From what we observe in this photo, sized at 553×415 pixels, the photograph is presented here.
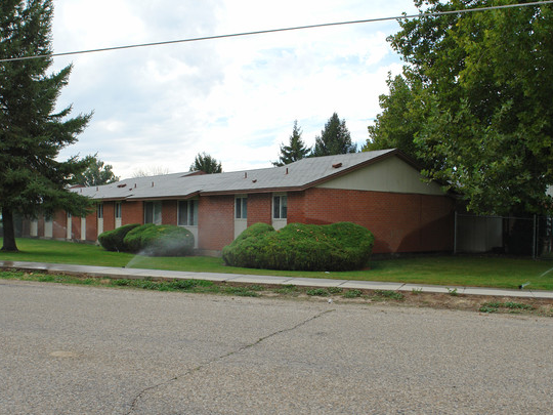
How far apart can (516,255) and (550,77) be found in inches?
440

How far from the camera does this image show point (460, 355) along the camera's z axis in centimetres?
612

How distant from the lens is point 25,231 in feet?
144

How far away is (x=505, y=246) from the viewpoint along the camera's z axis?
26.7 m

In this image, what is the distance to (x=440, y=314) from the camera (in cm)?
923

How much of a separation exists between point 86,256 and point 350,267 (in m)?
12.0

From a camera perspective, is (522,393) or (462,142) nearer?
(522,393)

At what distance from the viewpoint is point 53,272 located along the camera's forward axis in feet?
51.0

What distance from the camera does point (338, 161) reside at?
23368mm

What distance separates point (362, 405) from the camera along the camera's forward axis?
4.33 m

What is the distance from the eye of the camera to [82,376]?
16.5 feet

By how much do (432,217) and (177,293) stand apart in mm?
16696

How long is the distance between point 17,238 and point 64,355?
136 ft

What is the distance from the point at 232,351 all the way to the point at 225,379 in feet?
3.59

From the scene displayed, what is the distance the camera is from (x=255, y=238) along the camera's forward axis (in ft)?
59.9

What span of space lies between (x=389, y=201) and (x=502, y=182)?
5.71m

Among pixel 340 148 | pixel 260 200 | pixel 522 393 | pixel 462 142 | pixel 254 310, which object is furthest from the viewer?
pixel 340 148

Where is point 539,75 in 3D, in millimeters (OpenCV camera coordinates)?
(8557, -4304, 16586)

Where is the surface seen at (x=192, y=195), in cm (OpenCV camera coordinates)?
(-423, -61, 2531)

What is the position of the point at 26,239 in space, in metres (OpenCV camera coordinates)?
(-20.10, 2.55, 40.52)

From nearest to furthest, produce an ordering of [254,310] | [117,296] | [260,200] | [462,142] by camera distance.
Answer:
[254,310], [117,296], [462,142], [260,200]

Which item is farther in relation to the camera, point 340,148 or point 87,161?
point 340,148

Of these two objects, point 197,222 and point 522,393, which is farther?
point 197,222
